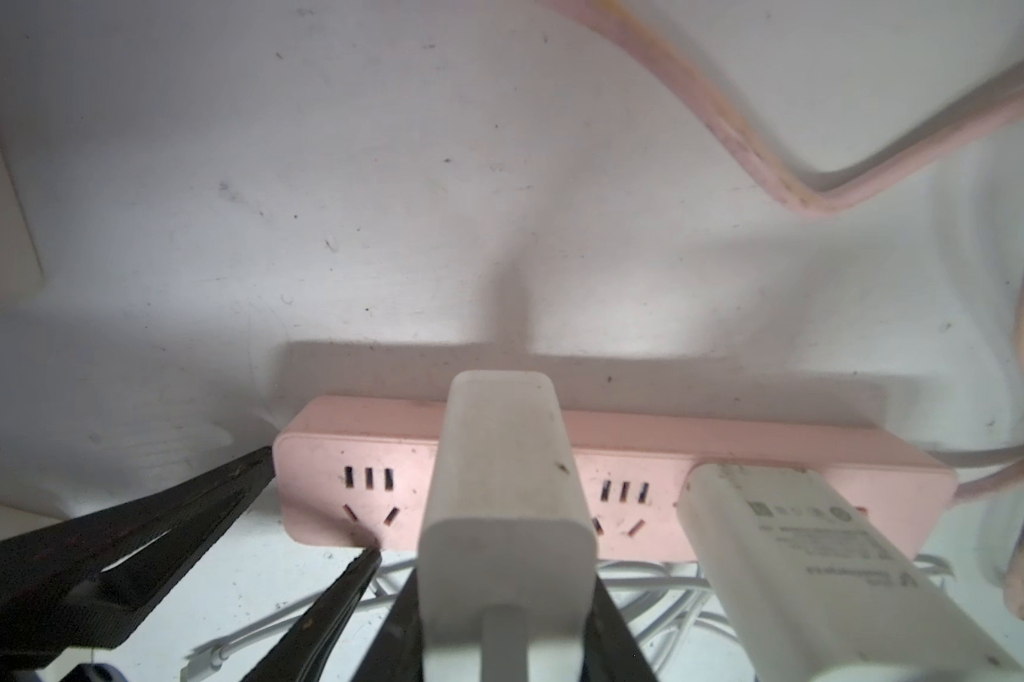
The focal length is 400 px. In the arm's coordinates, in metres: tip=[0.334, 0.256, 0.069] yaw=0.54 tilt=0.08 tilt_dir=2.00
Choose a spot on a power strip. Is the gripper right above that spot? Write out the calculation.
Power strip: at (354, 452)
Spot straight below the gripper: (499, 435)
Error right in the picture ≈ -0.044 m
Error up in the picture ≈ 0.011 m, ignoring height (the point only appears below the landing spot because of the viewpoint)
Picture right, in the arm's axes = (cos(yaw), sin(yaw)) = (cos(0.54), sin(0.54)) = (0.858, 0.514)
Picture up, in the arm's axes = (-sin(yaw), cos(yaw)) = (-0.514, 0.858)
Move = error right × picture right + error up × picture up = -0.044 × (0.858, 0.514) + 0.011 × (-0.514, 0.858) = (-0.043, -0.013) m
Goal = tip + move = (0.334, 0.256) + (-0.043, -0.013) = (0.291, 0.243) m
Length of the move = √((-0.043)² + (-0.013)²) = 0.045 m
Lined up (within 0.02 m)? 0.045 ≥ 0.02, so no
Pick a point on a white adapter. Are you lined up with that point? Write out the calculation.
White adapter: at (857, 639)
Spot straight below the gripper: (499, 435)
Error right in the picture ≈ 0.072 m
Error up in the picture ≈ 0.003 m
Picture right, in the arm's axes = (cos(yaw), sin(yaw)) = (cos(0.54), sin(0.54)) = (0.858, 0.514)
Picture up, in the arm's axes = (-sin(yaw), cos(yaw)) = (-0.514, 0.858)
Move = error right × picture right + error up × picture up = 0.072 × (0.858, 0.514) + 0.003 × (-0.514, 0.858) = (0.060, 0.040) m
Goal = tip + move = (0.334, 0.256) + (0.060, 0.040) = (0.394, 0.296) m
Length of the move = √(0.060² + 0.040²) = 0.072 m
Lined up (within 0.02 m)? 0.072 ≥ 0.02, so no
